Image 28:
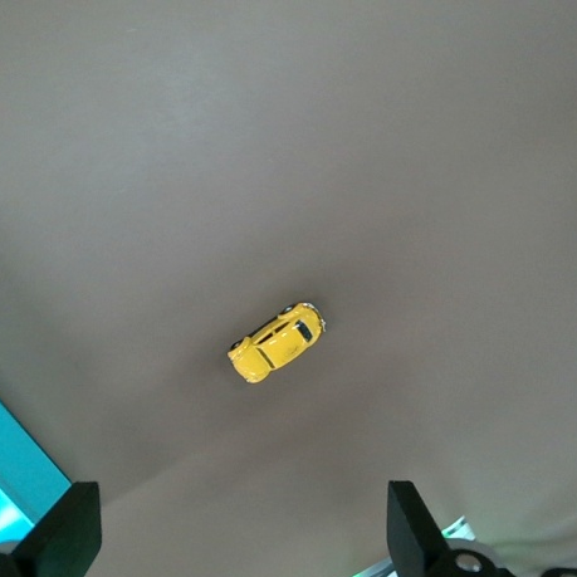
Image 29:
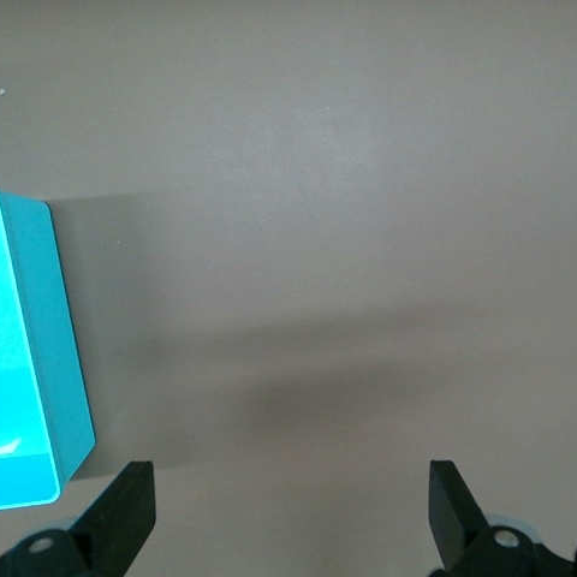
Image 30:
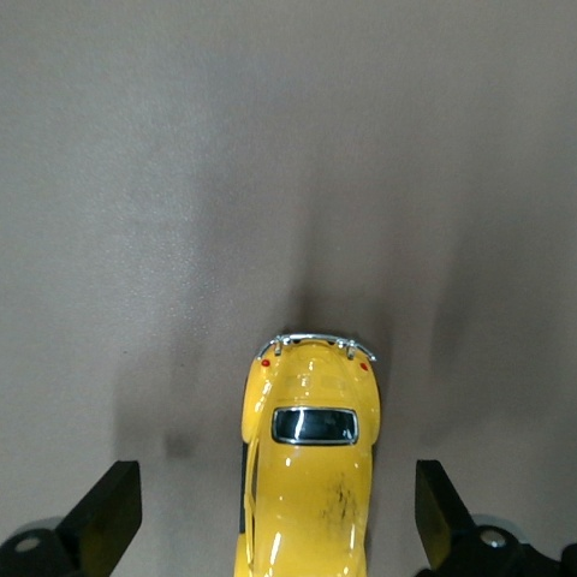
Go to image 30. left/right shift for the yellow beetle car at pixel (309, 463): right by 11 mm
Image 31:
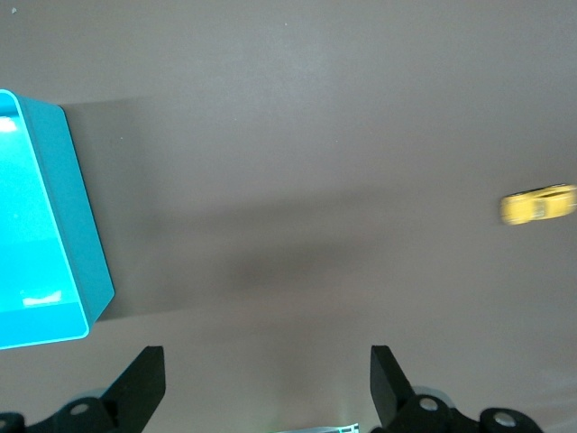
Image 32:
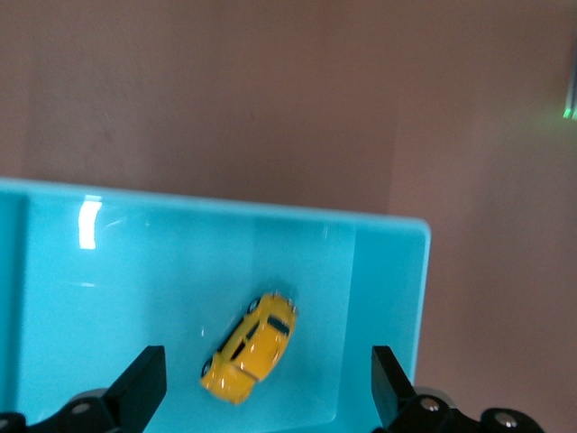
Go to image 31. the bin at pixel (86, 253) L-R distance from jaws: left by 282 mm
